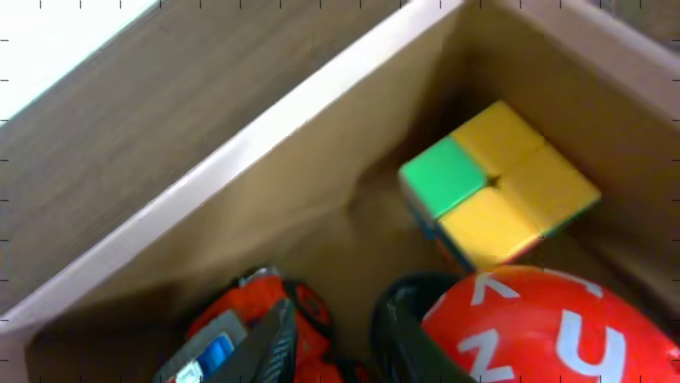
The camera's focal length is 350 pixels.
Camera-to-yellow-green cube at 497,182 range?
~127mm
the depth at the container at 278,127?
~106mm
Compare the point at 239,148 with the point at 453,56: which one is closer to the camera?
the point at 239,148
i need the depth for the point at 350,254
~183mm
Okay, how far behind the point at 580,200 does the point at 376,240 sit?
~65mm
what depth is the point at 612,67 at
~86mm
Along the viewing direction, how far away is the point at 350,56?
~103mm
